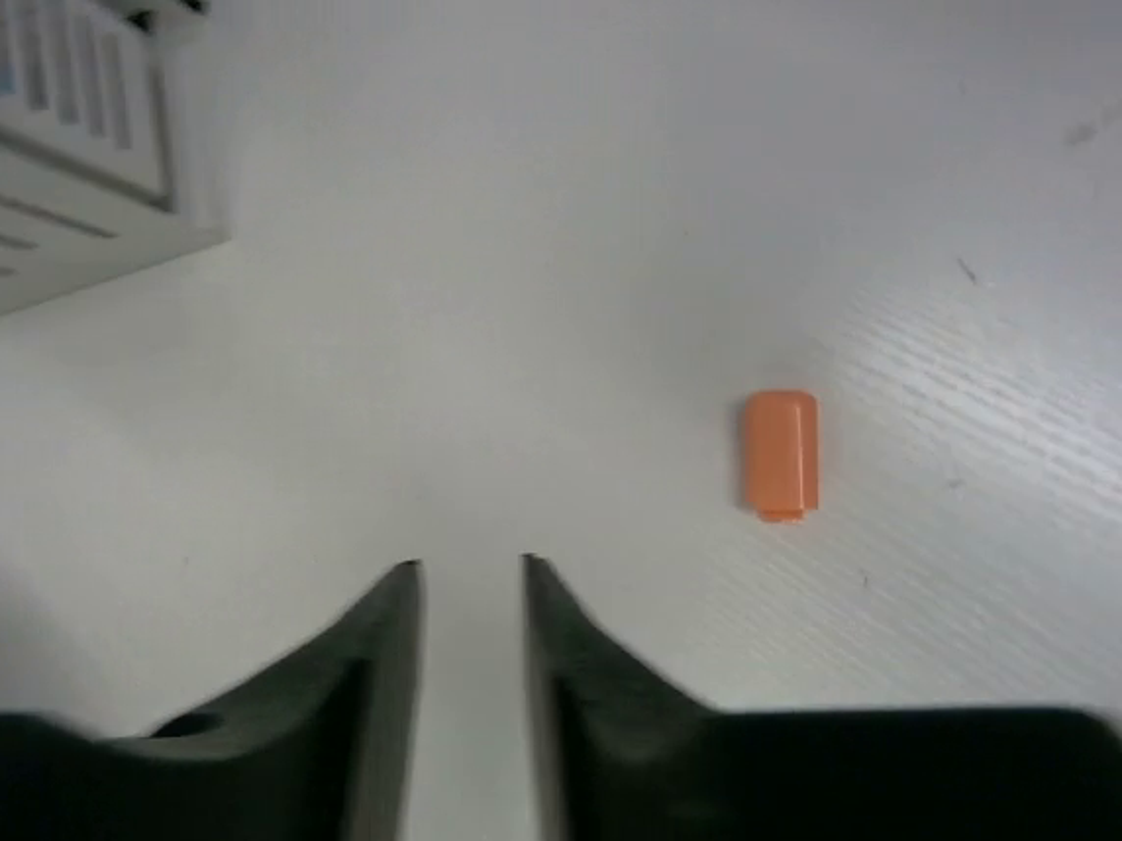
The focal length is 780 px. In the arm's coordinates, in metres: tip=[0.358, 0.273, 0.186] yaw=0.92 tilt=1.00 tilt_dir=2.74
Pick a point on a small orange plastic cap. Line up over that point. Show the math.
Small orange plastic cap: at (779, 416)
Where the gripper would land: (629, 555)
Error right in the picture ≈ 0.055 m
Error up in the picture ≈ 0.045 m
Picture right, in the arm's axes = (cos(yaw), sin(yaw)) = (cos(0.92), sin(0.92)) = (0.606, 0.796)
Picture up, in the arm's axes = (-sin(yaw), cos(yaw)) = (-0.796, 0.606)
Move = error right × picture right + error up × picture up = 0.055 × (0.606, 0.796) + 0.045 × (-0.796, 0.606) = (-0.002, 0.071) m
Target = tip + move = (0.358, 0.273) + (-0.002, 0.071) = (0.356, 0.344) m
Distance to move = √((-0.002)² + 0.071²) = 0.071 m
Lined up to begin with (within 0.02 m)? 0.071 ≥ 0.02, so no
